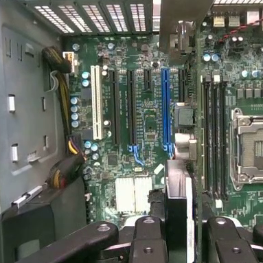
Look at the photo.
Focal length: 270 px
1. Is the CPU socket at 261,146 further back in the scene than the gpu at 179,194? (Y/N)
Y
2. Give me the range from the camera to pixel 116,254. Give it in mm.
About 100 mm from the camera.
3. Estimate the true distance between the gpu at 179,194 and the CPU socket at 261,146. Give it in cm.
It comes to 24.3 cm.
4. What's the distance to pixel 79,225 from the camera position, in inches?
The camera is 11.8 in from pixel 79,225.
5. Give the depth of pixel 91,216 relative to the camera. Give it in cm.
34.3 cm from the camera.
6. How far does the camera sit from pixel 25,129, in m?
Depth: 0.240 m.
